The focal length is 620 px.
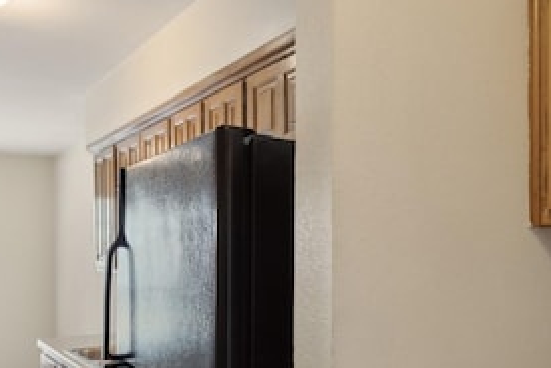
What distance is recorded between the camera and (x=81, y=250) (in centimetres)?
578

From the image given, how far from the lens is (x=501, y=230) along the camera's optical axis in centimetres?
116

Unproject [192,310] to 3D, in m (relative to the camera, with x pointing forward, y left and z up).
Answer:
(1.32, 0.17, -0.27)

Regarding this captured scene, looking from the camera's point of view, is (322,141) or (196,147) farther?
(196,147)

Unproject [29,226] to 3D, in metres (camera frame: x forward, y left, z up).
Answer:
(6.58, 2.46, -0.46)

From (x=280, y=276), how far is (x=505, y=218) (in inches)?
18.3

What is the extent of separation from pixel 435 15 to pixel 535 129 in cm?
31

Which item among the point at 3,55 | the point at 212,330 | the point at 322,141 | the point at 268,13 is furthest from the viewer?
the point at 3,55

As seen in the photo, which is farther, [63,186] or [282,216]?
[63,186]

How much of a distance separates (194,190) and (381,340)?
1.79 ft

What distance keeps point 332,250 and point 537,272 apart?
500 millimetres

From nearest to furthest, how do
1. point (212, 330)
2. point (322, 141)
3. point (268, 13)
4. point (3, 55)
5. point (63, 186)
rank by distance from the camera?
point (322, 141), point (212, 330), point (268, 13), point (3, 55), point (63, 186)

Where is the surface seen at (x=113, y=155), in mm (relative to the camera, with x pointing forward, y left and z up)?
(3720, 910, 144)

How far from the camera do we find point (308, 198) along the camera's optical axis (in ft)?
3.41

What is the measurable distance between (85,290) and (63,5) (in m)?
3.47

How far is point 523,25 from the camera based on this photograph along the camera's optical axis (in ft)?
4.07

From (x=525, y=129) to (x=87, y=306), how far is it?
4908 millimetres

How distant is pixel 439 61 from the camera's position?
113cm

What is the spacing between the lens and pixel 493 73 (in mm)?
1186

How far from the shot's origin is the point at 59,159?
22.0 ft

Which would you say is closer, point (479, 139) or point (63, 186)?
point (479, 139)

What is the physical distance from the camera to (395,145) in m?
1.06

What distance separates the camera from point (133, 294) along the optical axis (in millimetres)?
1715
